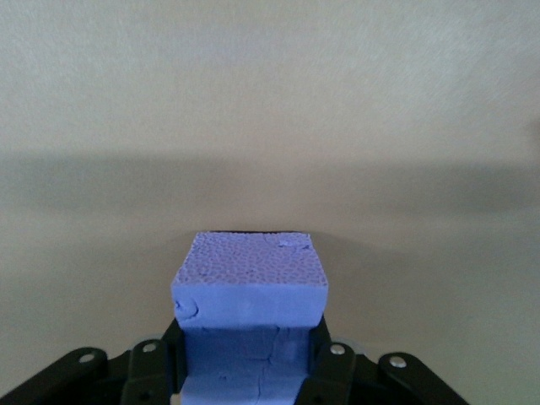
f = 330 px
From this vantage point, how far off is the spot at pixel (259, 349)?
(1) 0.128 meters
(2) 0.076 meters

1

Check whether the distance from the camera to the spot at pixel (399, 69) exceeds 0.08 meters.
(1) No
(2) Yes

2

What's the distance from my viewpoint to the spot at pixel (440, 186)?
(1) 0.096 meters
(2) 0.183 meters

2

Between the spot at pixel (143, 207) and the spot at pixel (212, 348), what's closest to the camera?
(1) the spot at pixel (143, 207)
(2) the spot at pixel (212, 348)

2

Less than 0.2 meters from the camera: is that where the spot at pixel (180, 110) is?
(1) Yes
(2) No

1

Checking: how far is the spot at pixel (440, 186) from the spot at pixel (398, 62)?
(1) 0.033 meters
(2) 0.157 meters
(3) 0.341 meters
(4) 0.072 meters

4

So how far away from us is the spot at pixel (398, 62) in this picture?
(1) 0.164 meters
(2) 0.039 meters
(3) 0.019 meters
(4) 0.080 meters

1

